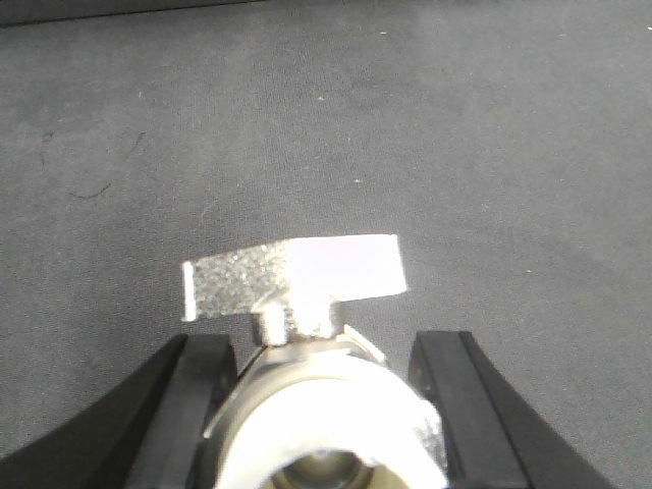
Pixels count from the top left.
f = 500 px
Question: depth from camera for the silver valve near (307, 357)
[millimetres]
Not visible? Then just say "none".
Answer: 97 millimeters.

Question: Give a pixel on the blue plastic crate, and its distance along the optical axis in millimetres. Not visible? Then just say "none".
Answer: none

Question: Along the viewing direction, how far away is the surface at (584, 240)? [millimetres]
Answer: 466 millimeters.

Question: Taking the flat lever handle near (296, 269) as the closer one, how much farther is the surface at (402, 70)? [millimetres]
Not visible? Then just say "none".
Answer: 481 millimeters.

